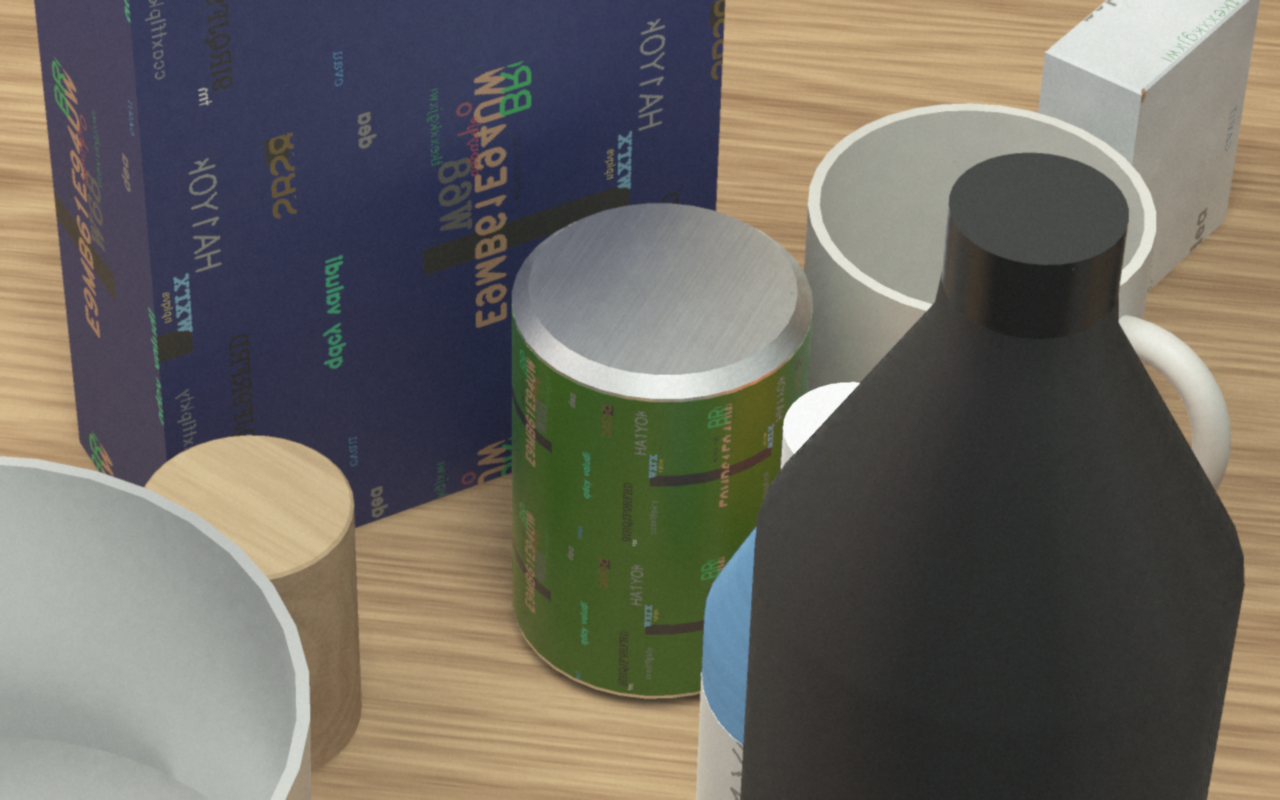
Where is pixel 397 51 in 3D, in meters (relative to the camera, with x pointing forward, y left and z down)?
(0.923, 0.059, -0.085)

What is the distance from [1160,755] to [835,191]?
1.199ft

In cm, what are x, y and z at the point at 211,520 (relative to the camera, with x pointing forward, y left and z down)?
(91.5, 10.4, 2.9)

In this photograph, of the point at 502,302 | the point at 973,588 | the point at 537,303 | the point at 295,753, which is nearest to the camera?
the point at 973,588

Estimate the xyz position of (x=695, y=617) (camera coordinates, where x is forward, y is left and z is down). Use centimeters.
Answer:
(95.0, -1.4, 5.5)

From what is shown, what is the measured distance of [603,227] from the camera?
0.943 metres

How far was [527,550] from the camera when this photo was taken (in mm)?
960

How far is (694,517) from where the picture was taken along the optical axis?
927 mm

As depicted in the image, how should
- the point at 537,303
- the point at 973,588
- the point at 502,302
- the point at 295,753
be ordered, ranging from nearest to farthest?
the point at 973,588 < the point at 295,753 < the point at 537,303 < the point at 502,302

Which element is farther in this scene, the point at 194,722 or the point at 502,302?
the point at 502,302

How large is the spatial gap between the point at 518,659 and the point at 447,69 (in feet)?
0.517

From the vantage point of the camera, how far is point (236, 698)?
0.903 metres

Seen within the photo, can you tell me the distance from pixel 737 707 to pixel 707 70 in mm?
229

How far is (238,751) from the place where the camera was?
91.5cm

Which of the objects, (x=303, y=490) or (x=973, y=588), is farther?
(x=303, y=490)

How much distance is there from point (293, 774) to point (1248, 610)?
0.299 metres

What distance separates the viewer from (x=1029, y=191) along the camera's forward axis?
631mm

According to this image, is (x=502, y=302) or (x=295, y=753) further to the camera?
(x=502, y=302)

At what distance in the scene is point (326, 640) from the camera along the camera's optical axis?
3.038 feet

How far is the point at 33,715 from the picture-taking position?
947 mm

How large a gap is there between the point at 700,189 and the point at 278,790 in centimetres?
25.2

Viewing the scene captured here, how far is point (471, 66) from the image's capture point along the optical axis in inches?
36.94

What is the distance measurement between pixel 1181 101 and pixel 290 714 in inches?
13.38
